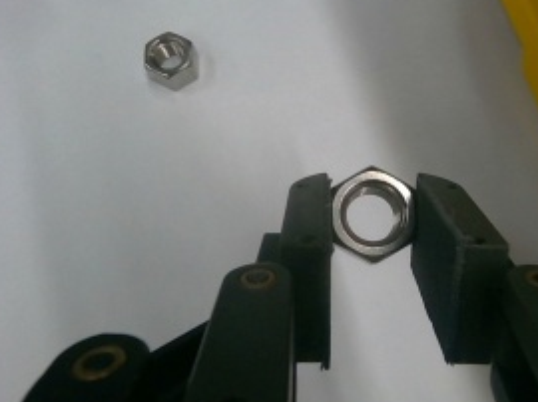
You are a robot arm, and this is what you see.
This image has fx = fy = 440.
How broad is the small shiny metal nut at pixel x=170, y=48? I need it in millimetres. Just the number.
22

